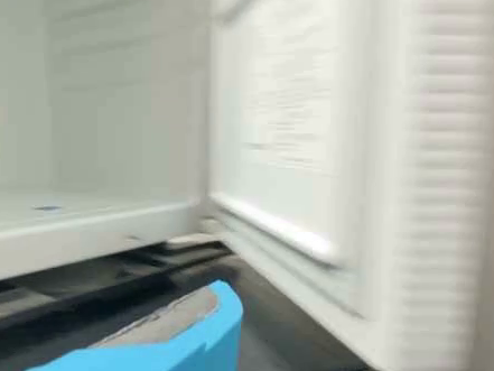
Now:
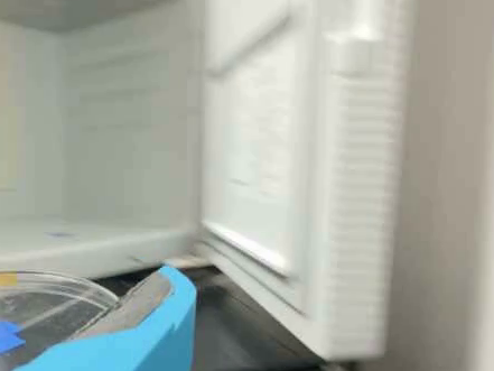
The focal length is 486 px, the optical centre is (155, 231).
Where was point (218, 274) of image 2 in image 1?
[230, 254]
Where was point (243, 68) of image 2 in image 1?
[266, 4]
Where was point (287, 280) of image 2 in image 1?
[331, 270]
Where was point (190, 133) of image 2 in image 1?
[196, 91]
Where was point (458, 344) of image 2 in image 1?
out of view
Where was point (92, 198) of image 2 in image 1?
[83, 168]
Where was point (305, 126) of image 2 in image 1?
[362, 65]
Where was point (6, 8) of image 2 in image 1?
out of view
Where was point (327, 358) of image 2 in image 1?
out of view
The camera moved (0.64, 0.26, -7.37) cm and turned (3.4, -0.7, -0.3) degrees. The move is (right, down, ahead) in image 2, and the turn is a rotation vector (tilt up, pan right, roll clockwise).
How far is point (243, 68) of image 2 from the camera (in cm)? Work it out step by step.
In image 1: (266, 4)
Lens distortion: small
With the camera's turn undone = (266, 4) rotated by (-3.4, 0.7, 0.3) degrees = (270, 38)
Disparity in y = 38 - 68 = -30 px
Pixels from centre = 38 - 231 = -193 px
Depth = (focal length · move down - pixels from centre · move ahead) / disparity = (486 · 0.26 - (-193) · (-7.37)) / (-30) = (126.36 - 1422.41) / (-30) = -1296.05 / (-30) = 43.2 cm
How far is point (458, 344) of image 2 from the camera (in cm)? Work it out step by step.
In image 1: out of view, so can't triangulate
Depth ≈ 34.2 cm
